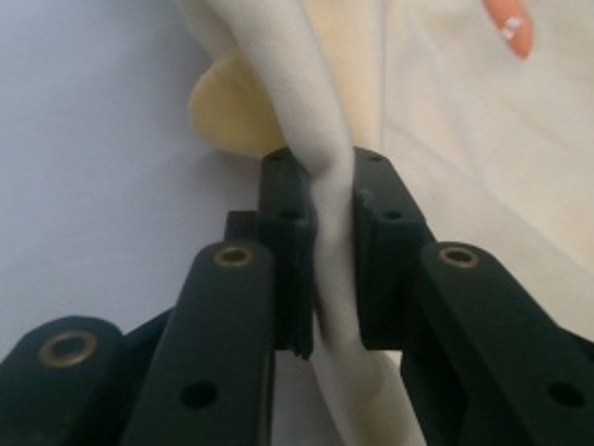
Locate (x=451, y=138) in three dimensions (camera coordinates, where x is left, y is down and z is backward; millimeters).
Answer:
(-50, -28, -155)

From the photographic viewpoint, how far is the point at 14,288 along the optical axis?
103mm

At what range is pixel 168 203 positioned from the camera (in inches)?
4.87

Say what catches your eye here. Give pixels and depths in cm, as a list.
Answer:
- cream fabric [338, 103]: 10.6 cm

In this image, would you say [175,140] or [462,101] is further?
[462,101]

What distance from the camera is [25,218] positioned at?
0.110m

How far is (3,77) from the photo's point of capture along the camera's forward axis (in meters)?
0.123

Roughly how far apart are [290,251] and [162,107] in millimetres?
72

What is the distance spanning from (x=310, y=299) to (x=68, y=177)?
0.071 meters

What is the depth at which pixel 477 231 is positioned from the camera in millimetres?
141

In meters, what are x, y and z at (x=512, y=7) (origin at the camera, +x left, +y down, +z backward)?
(-0.084, -0.084, -0.187)

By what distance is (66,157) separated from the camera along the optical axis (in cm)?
12.0

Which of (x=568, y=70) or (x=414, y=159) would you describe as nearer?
(x=414, y=159)

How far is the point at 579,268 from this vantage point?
0.147 m

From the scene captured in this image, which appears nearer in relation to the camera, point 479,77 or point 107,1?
point 107,1

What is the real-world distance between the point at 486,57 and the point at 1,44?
6.21 inches

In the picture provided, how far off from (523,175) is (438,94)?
3.9 centimetres

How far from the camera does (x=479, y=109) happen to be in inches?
6.49
